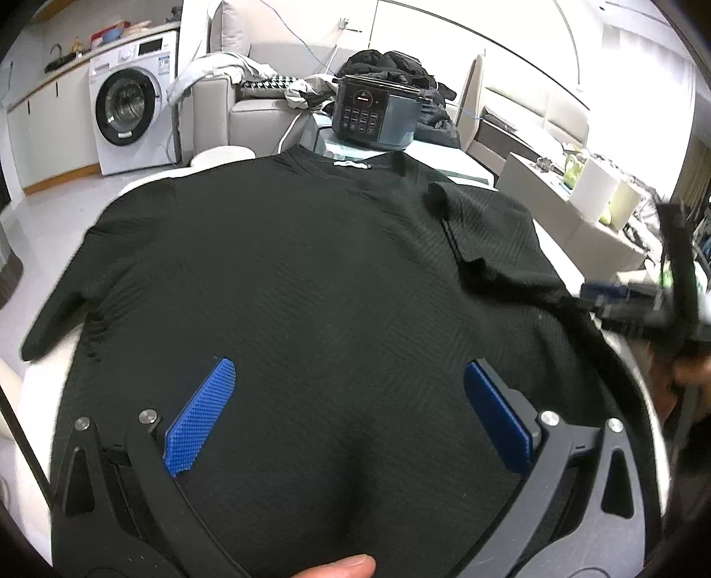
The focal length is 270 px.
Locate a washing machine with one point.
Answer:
(133, 111)

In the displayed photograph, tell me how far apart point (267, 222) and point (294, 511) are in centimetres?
26.8

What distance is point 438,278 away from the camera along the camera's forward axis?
0.266 metres

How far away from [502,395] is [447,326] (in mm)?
146

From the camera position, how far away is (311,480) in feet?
0.400

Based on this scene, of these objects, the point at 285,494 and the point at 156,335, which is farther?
the point at 156,335

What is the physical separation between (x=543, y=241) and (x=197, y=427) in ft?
1.594

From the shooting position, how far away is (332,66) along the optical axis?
164.9cm

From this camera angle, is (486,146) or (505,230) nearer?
(505,230)

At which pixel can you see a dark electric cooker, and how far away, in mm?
(378, 111), 731 mm

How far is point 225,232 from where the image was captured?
0.261 metres

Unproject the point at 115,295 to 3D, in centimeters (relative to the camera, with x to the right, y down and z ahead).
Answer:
(-20.2, 1.3, 17.2)

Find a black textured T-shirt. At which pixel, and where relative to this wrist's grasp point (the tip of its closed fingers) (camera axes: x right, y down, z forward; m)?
[302, 276], offset (-0.040, -0.038, 0.105)

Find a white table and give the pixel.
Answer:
(649,401)

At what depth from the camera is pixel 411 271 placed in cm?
26.5

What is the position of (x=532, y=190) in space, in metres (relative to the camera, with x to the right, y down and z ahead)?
(0.516, -0.254, 0.615)

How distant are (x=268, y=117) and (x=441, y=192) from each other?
124.5 centimetres

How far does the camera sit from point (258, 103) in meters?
1.225

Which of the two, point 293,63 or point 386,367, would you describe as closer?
point 386,367

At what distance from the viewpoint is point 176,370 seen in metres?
0.150

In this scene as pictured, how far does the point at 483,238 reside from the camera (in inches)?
12.51
